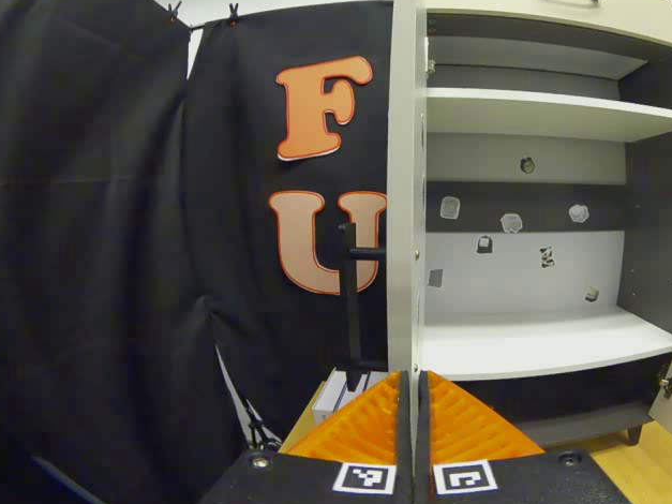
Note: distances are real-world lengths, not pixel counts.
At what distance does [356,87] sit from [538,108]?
0.924 feet

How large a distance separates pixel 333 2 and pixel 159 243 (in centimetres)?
48.5

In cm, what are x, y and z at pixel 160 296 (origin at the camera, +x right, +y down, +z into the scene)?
(-26.2, 8.1, 45.7)

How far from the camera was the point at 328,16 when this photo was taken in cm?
39.9

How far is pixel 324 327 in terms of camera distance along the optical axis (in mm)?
491

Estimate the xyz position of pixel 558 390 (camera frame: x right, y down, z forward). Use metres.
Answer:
(0.204, 0.167, 0.261)

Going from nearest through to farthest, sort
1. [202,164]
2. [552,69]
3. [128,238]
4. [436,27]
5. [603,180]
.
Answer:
[436,27]
[552,69]
[603,180]
[128,238]
[202,164]

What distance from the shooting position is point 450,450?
0.262 ft

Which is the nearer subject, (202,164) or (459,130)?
(459,130)

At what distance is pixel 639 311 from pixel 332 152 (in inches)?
17.01

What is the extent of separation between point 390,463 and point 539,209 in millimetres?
321

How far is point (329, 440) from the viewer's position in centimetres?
9.1

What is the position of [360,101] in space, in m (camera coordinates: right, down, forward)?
(0.025, -0.223, 0.410)

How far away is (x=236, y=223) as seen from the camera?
1.602 feet

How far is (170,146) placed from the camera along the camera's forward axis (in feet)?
1.520

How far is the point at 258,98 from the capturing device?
44.2 centimetres

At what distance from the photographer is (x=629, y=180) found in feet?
0.862

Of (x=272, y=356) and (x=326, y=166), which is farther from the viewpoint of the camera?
(x=272, y=356)

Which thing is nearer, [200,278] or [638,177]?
[638,177]

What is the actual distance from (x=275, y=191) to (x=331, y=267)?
0.138 m

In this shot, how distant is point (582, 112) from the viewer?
7.16 inches

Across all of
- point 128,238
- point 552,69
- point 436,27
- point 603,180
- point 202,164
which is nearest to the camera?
point 436,27

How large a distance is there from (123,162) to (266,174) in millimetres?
211
